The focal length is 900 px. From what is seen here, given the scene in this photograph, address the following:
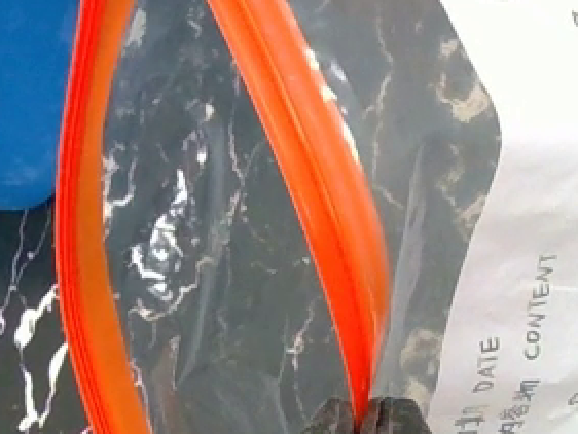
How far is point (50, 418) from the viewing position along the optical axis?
0.457 metres

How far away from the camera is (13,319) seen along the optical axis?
1.583 ft

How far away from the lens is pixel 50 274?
1.564 ft

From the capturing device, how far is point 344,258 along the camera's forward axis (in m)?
0.131

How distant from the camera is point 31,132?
1.475 feet

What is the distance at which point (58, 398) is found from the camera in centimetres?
45.8

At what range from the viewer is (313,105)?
0.132 metres
